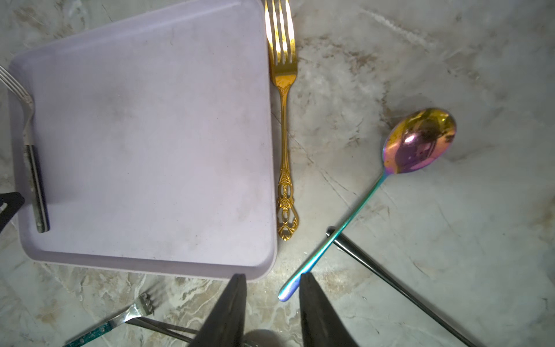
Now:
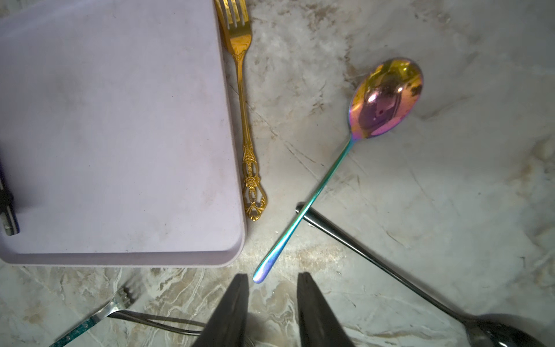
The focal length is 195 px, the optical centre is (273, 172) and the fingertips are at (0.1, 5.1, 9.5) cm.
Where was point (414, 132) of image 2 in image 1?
[444, 172]
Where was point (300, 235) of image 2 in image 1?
[328, 258]
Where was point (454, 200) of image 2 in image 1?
[479, 238]
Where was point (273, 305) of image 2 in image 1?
[296, 325]
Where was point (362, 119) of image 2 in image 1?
[398, 157]
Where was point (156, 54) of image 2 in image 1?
[206, 80]
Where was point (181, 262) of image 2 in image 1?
[207, 274]
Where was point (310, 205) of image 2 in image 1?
[341, 230]
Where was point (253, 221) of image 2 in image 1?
[284, 241]
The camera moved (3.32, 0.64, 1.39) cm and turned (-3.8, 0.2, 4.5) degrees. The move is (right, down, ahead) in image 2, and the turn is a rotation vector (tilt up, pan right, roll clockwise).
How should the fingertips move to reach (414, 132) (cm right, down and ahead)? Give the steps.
Match in image 1: (444, 172)
Lens distortion: small
Corrected for the turn = (444, 172) rotated by (3.8, -0.2, -4.5) degrees = (443, 146)
Parallax in x = 443 − 414 = 29 px
Pixels from centre = 443 − 273 = 170 px
Depth = (focal length × move right − pixels from centre × move ahead) ÷ parallax = (195 × 3.32 − 170 × 1.39) ÷ 29 = (647.4 − 236.3) ÷ 29 = 411.1 ÷ 29 = 14.2 cm
Right of the camera ≈ 10.4 cm
Down from the camera ≈ -2.7 cm
From the fingertips = (right, down, depth) − fingertips = (10.4, -2.7, 14.2) − (0.1, 5.1, 9.5) = (10.3, -7.8, 4.7) cm
Would the fingertips close on that exact spot? no
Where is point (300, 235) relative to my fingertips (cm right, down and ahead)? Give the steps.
Match in image 1: (328, 258)
Lens distortion: small
Corrected for the turn = (328, 258) rotated by (3.8, -0.2, -4.5) degrees = (332, 239)
Parallax in x = 332 − 300 = 32 px
Pixels from centre = 332 − 273 = 59 px
Depth = (focal length × move right − pixels from centre × move ahead) ÷ parallax = (195 × 3.32 − 59 × 1.39) ÷ 32 = (647.4 − 82.01) ÷ 32 = 565.39 ÷ 32 = 17.7 cm
Right of the camera ≈ 2.5 cm
Down from the camera ≈ 5.3 cm
From the fingertips = (right, down, depth) − fingertips = (2.5, 5.3, 17.7) − (0.1, 5.1, 9.5) = (2.4, 0.2, 8.2) cm
Would the fingertips close on that exact spot? no
